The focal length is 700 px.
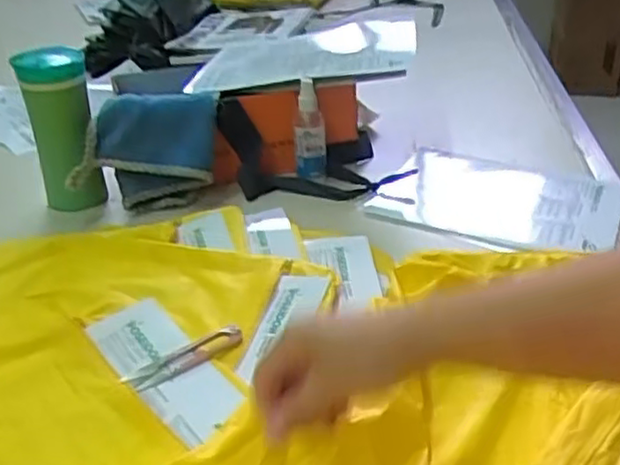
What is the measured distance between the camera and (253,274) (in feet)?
2.233

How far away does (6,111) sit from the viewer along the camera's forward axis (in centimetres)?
111.1

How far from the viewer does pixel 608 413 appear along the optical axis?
0.525 meters

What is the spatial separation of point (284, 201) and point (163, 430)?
0.379m

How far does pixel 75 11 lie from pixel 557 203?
1.139m

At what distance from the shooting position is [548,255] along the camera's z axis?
69.5 cm

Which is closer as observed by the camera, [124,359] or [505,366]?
[505,366]

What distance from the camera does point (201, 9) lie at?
135.8 cm

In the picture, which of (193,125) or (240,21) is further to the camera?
(240,21)

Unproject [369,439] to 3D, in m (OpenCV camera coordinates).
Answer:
(0.043, 0.151, 0.509)

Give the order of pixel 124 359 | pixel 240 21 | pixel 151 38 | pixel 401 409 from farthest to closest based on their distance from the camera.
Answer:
1. pixel 240 21
2. pixel 151 38
3. pixel 124 359
4. pixel 401 409

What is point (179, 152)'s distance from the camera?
819 millimetres

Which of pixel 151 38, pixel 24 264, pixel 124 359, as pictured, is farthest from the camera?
pixel 151 38

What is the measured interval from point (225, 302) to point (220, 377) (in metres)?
0.101

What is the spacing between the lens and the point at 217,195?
883 mm

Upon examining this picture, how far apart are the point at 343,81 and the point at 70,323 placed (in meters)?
0.430

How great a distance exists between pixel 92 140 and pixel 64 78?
73 mm

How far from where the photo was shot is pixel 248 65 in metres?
0.953

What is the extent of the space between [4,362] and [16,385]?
0.028 m

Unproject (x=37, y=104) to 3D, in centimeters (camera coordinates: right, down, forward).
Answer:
(-30.2, -14.2, 79.8)

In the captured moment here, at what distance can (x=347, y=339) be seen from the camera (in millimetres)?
433

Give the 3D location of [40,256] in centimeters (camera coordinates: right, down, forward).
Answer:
(-27.3, 2.5, 72.8)
